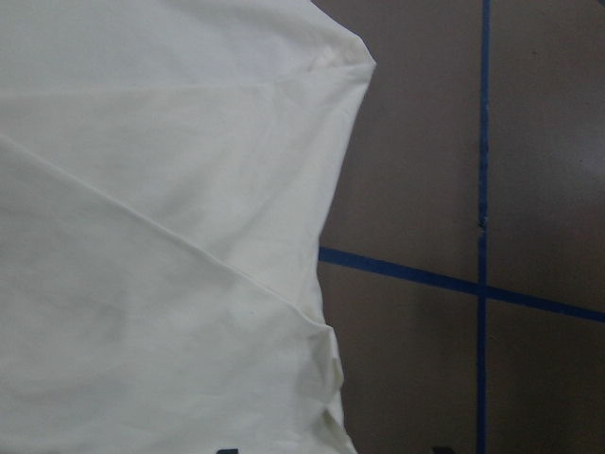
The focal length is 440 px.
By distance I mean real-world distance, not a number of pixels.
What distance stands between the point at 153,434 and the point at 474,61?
401 mm

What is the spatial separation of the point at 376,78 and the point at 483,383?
0.257 meters

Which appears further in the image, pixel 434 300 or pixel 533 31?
pixel 533 31

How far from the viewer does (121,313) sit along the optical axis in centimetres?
22.8

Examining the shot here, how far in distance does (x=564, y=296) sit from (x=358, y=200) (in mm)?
251

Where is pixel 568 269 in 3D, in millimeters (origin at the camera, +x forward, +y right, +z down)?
(435, 263, 39)

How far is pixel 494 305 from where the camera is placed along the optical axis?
0.373 metres

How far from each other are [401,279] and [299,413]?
12.2cm

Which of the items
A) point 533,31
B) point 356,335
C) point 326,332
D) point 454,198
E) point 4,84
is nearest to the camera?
point 4,84

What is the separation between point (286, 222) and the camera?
0.286 meters

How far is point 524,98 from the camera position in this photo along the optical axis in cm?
44.4

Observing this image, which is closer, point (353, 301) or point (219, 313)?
point (219, 313)

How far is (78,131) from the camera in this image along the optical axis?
234 millimetres

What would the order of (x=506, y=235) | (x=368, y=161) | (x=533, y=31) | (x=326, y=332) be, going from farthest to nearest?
(x=533, y=31) > (x=506, y=235) > (x=368, y=161) > (x=326, y=332)

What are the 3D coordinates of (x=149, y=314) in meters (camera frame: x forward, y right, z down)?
(0.235, -0.082, 0.045)

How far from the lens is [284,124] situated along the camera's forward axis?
29.7cm

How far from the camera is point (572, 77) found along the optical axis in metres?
0.499

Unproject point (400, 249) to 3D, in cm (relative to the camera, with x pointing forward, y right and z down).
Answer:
(33.2, 7.3, 1.5)

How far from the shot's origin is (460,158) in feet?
1.252

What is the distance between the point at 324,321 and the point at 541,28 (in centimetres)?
42.2

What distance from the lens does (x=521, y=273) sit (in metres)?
0.397

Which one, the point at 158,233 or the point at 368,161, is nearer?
the point at 158,233

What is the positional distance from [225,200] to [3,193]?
113 mm
